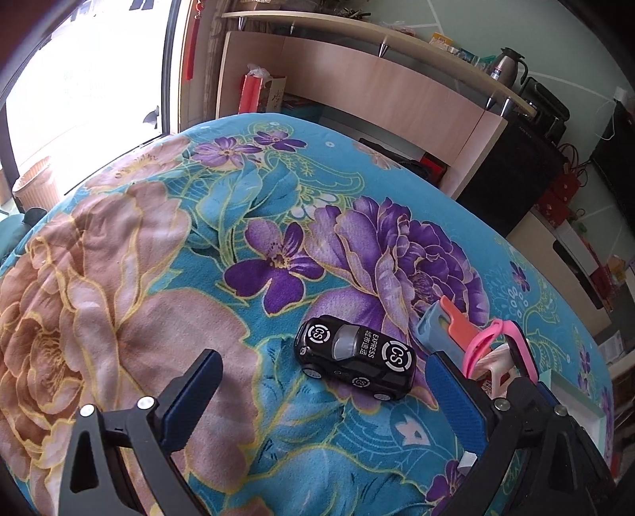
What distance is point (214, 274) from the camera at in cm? 14.4 centimetres
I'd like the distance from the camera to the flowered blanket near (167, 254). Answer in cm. 13.8 centimetres
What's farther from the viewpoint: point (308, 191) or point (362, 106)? point (362, 106)
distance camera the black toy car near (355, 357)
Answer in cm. 11.9 centimetres
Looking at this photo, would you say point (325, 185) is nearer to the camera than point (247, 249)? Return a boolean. false
